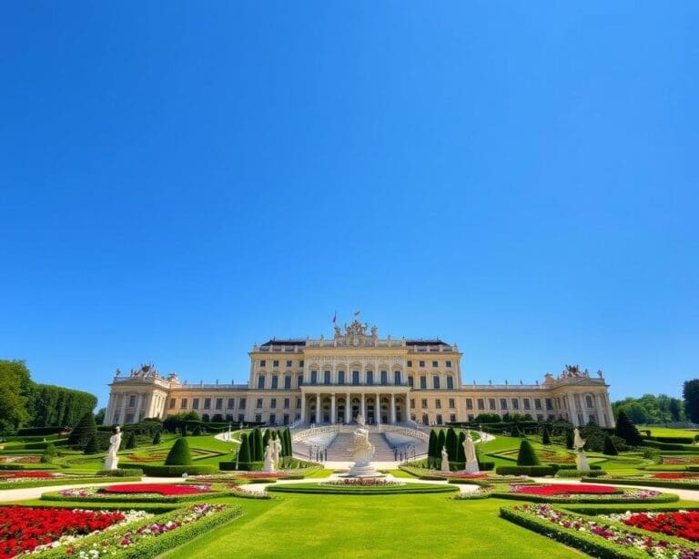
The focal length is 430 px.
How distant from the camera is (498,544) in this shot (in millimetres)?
8398

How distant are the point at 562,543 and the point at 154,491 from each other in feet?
41.2

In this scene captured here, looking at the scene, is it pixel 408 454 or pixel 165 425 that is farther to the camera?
pixel 165 425

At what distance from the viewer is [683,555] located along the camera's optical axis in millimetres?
6648

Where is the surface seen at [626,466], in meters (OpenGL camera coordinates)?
(18.38, -12.41, -28.78)

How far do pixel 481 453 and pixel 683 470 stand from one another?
12.5m

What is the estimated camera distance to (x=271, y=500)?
1452cm

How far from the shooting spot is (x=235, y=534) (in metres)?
9.29

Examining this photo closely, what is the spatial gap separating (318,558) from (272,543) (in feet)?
4.81

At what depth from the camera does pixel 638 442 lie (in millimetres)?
42531

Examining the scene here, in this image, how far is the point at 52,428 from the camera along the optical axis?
58.2 meters

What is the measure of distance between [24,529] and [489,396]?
72.1 metres

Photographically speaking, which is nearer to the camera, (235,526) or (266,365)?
(235,526)

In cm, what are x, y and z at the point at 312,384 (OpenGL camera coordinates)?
(-561, -1600, -6606)

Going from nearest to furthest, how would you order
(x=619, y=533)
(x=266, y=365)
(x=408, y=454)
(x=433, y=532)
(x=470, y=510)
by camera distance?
1. (x=619, y=533)
2. (x=433, y=532)
3. (x=470, y=510)
4. (x=408, y=454)
5. (x=266, y=365)

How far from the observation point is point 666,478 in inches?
779

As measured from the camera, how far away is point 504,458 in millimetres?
32281

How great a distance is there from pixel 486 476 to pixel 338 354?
47111 mm

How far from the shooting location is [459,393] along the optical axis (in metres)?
71.6

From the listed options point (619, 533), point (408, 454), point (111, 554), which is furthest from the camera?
point (408, 454)

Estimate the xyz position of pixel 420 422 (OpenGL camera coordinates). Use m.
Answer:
(11.25, -22.86, -69.19)

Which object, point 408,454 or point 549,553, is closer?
point 549,553

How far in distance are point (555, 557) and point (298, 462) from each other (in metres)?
27.4
